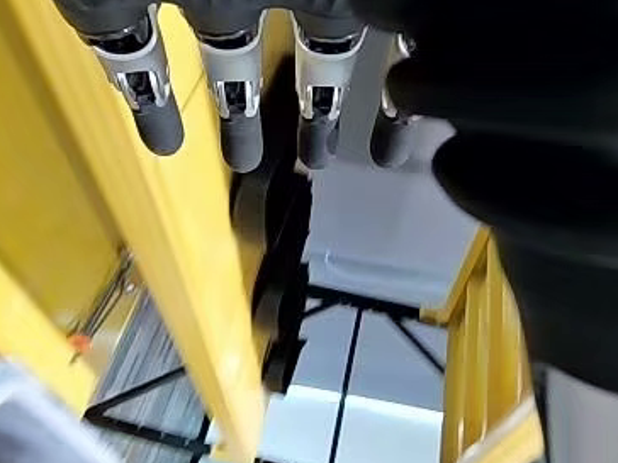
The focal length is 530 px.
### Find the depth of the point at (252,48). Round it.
About 14 cm

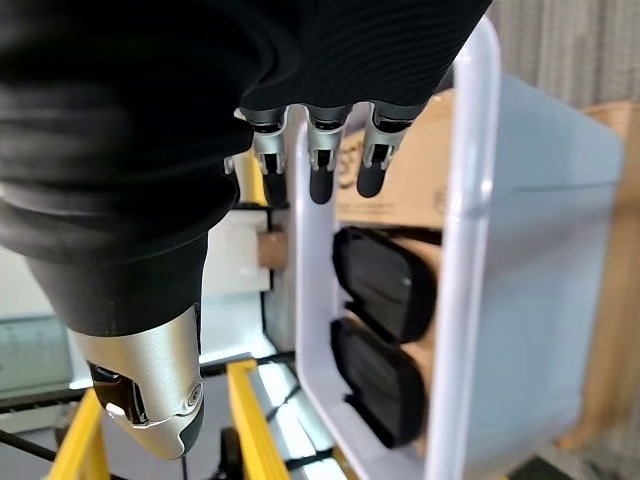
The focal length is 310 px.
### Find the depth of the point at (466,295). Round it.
About 25 cm

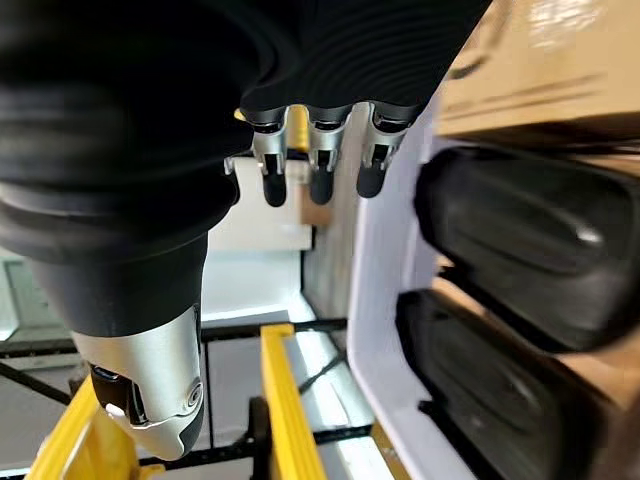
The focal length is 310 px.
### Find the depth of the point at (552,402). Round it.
About 23 cm

